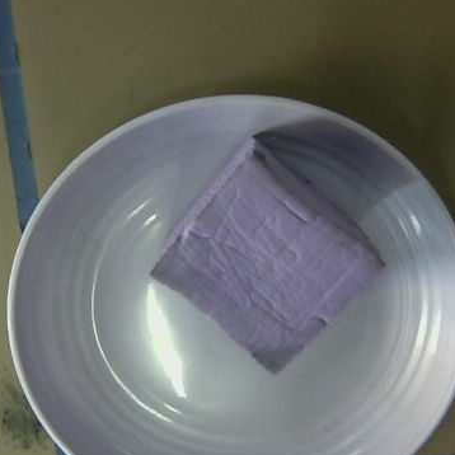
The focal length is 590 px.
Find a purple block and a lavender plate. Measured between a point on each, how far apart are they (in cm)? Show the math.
Purple block: at (267, 259), depth ≈ 21.4 cm
Lavender plate: at (89, 334), depth ≈ 27.5 cm
Difference across the image ≈ 8.6 cm
Depth difference = 27.5 - 21.4 = 6.1 cm
Total distance = sqrt(difference across the image^2 + depth difference^2) = sqrt(8.6^2 + 6.1^2) = 10.5 cm
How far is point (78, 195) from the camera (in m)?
0.24
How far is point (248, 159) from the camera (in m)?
0.21
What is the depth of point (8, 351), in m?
0.28
